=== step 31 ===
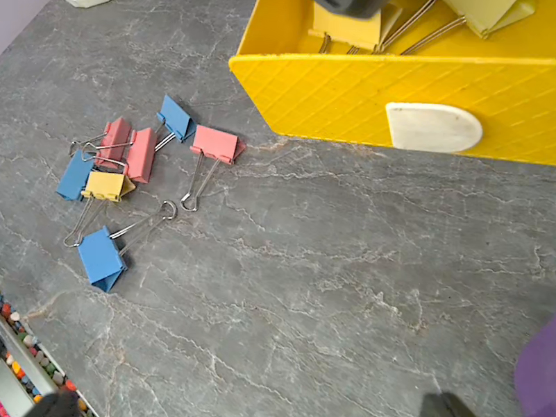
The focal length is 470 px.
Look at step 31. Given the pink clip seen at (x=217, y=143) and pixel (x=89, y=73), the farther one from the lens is pixel (x=89, y=73).
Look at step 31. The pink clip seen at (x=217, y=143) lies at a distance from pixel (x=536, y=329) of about 11.3 inches.
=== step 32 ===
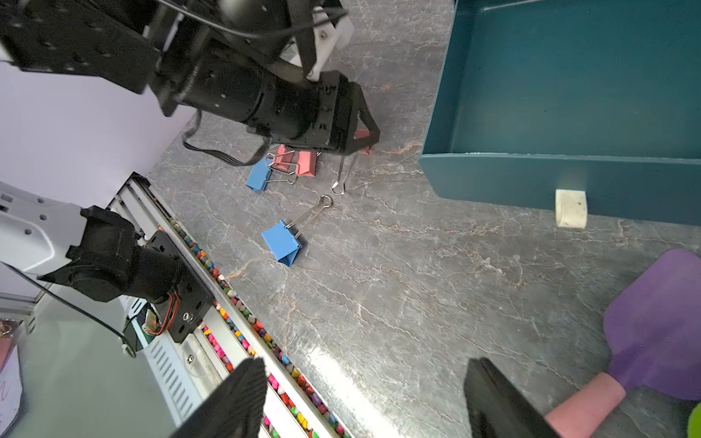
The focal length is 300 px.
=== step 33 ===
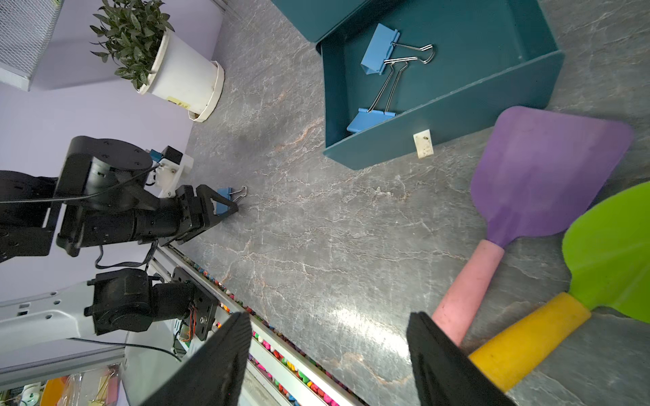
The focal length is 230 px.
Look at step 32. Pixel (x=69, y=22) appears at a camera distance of 6.3 inches.
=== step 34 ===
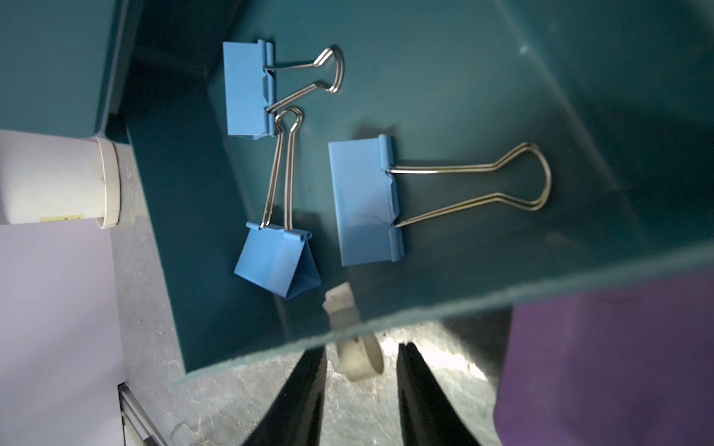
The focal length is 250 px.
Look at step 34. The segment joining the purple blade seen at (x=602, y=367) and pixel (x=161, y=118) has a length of 8.7 inches.
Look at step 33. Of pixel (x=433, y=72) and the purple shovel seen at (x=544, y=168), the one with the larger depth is pixel (x=433, y=72).
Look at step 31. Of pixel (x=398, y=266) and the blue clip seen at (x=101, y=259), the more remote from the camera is the blue clip seen at (x=101, y=259).
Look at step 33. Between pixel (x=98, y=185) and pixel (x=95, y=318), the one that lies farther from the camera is pixel (x=95, y=318).
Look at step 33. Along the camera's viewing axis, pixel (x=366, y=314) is 9.5 inches out.
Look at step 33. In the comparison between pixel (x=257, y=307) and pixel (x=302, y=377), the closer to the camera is pixel (x=302, y=377).
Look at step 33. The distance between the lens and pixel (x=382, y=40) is 10.5 inches.
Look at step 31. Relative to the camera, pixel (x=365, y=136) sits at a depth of 9.5 inches.
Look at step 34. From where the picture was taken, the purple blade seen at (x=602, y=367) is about 2.6 inches away.
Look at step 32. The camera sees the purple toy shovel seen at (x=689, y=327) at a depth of 7.8 inches.
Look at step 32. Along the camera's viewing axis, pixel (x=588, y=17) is 9.4 inches out.
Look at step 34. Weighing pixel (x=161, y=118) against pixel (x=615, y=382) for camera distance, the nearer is pixel (x=615, y=382).
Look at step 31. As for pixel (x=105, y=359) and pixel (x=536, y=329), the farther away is pixel (x=105, y=359).
